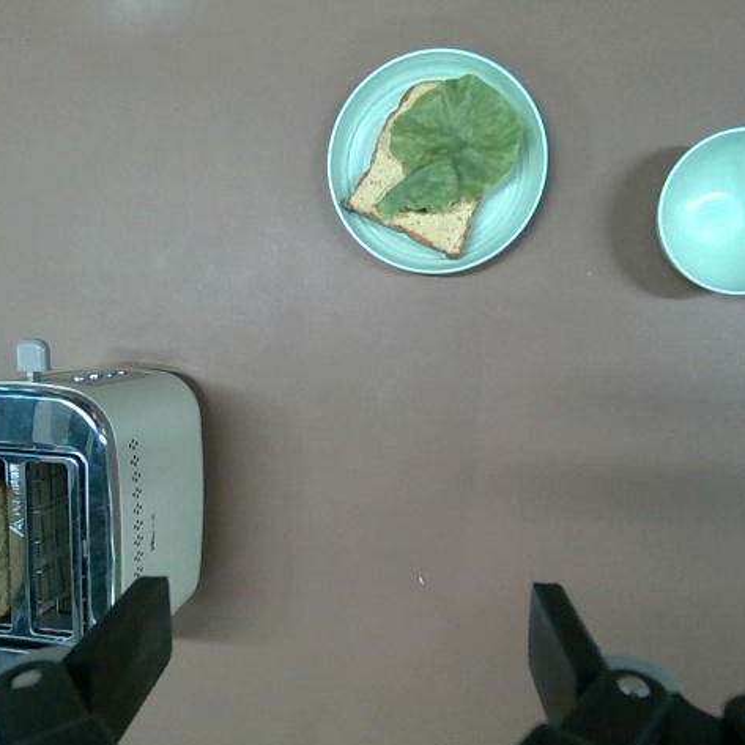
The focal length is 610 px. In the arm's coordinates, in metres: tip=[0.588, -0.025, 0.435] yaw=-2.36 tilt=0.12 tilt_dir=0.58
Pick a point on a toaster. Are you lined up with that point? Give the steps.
Toaster: pixel (95, 449)
Spot straight below the gripper: (433, 419)
Gap right in the image ≈ -0.241 m
Gap up in the image ≈ 0.000 m
Image right, in the arm's axes = (cos(yaw), sin(yaw)) = (cos(-2.36), sin(-2.36)) = (-0.710, -0.704)
Image up, in the arm's axes = (-sin(yaw), cos(yaw)) = (0.704, -0.710)
Move = gap right × image right + gap up × image up = -0.241 × (-0.710, -0.704) + 0.000 × (0.704, -0.710) = (0.171, 0.170) m
Target = tip + move = (0.588, -0.025) + (0.171, 0.170) = (0.759, 0.145) m
Distance to move = √(0.171² + 0.170²) = 0.241 m
Lined up (within 0.02 m)? 0.241 ≥ 0.02, so no
